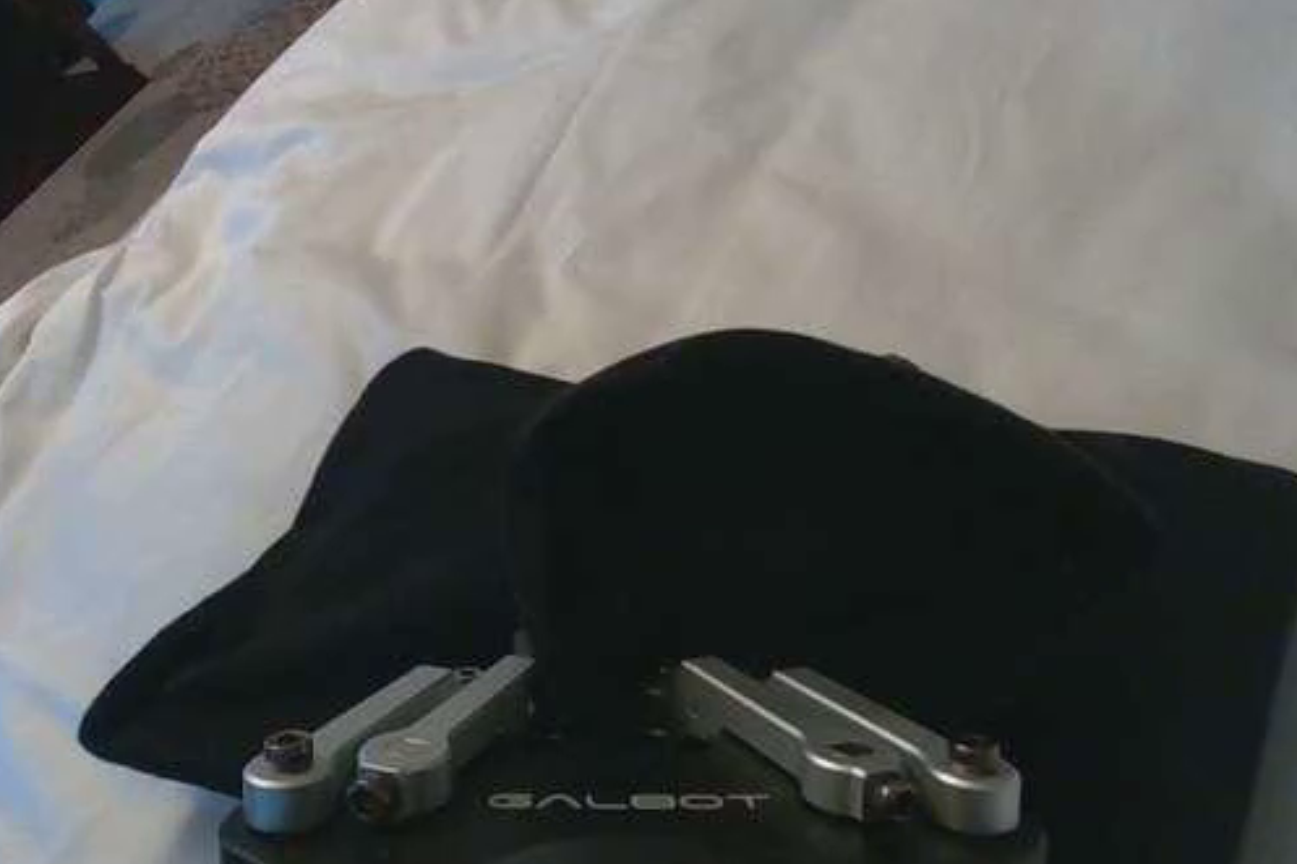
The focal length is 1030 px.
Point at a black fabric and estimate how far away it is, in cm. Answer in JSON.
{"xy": [760, 497], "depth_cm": 19.0}
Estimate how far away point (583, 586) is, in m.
0.178
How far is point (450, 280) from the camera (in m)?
0.428
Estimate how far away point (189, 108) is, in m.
2.850
